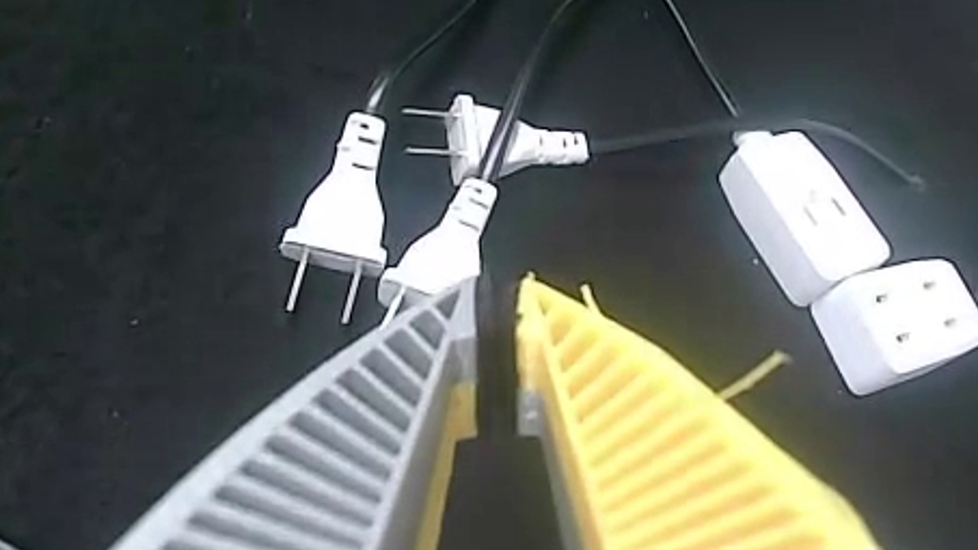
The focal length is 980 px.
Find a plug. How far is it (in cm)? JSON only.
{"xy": [892, 322], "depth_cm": 26.6}
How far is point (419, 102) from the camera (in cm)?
27.4
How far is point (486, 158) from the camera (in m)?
0.257
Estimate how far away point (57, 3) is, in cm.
25.0
